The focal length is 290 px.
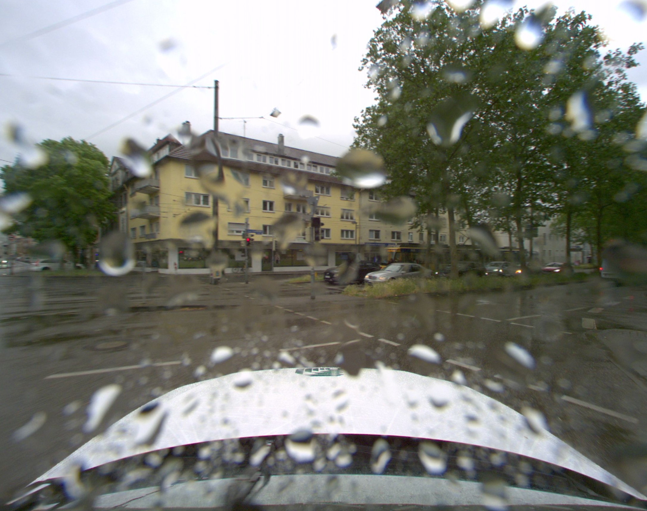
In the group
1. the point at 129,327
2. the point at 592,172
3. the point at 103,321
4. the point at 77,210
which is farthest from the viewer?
the point at 77,210

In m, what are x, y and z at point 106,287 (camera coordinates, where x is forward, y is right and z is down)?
(15.28, -11.81, 1.72)

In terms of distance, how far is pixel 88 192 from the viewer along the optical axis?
2746 cm

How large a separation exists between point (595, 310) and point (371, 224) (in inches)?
1301

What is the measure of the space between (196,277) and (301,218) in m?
15.5

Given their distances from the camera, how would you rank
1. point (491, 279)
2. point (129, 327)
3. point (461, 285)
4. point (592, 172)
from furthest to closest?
point (592, 172) > point (491, 279) > point (461, 285) > point (129, 327)

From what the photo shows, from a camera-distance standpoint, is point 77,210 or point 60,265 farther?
point 60,265

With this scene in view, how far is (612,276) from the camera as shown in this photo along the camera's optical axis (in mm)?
20254

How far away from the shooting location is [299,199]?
35.3 meters

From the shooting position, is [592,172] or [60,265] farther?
[60,265]

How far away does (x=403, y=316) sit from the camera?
801 cm

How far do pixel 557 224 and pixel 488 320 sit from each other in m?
59.8

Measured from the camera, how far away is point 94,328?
5966mm

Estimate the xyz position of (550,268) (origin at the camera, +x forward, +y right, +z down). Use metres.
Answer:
(28.84, 21.99, 1.29)

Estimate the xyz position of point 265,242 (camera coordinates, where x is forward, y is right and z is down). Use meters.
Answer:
(32.24, -6.65, -1.45)

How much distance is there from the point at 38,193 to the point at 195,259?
1427 cm

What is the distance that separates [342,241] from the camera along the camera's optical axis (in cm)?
3891

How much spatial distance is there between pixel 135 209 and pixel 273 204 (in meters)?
14.6

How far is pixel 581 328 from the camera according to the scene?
6913 mm

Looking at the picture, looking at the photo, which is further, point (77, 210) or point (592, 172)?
point (77, 210)

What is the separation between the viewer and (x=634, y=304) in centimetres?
1101

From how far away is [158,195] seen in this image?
2713 centimetres

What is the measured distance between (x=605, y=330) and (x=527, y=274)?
625 inches
